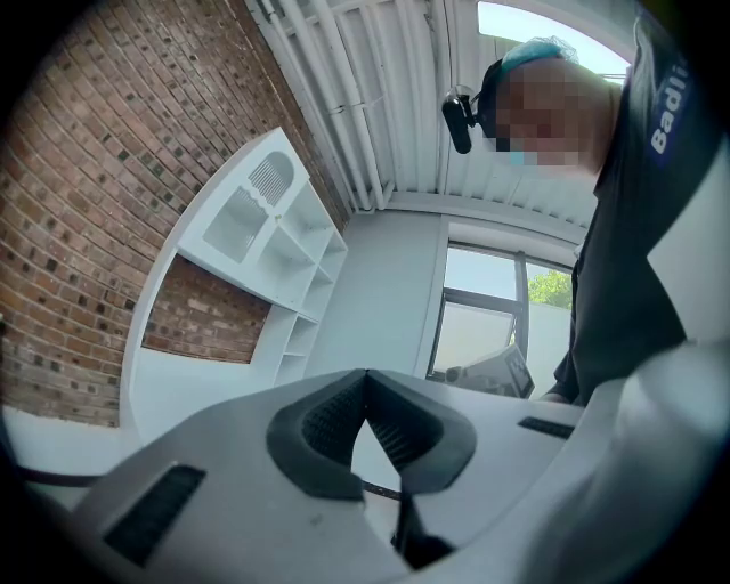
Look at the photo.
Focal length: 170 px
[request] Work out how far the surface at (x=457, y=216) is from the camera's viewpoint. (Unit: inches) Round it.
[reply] 70 in.
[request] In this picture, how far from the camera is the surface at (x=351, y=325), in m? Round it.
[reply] 1.52 m.
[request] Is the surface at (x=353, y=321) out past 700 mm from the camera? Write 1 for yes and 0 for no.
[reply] 1
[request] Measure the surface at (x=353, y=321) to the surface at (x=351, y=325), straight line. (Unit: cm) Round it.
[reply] 4 cm.
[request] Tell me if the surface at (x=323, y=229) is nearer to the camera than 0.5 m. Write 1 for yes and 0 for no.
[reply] 0
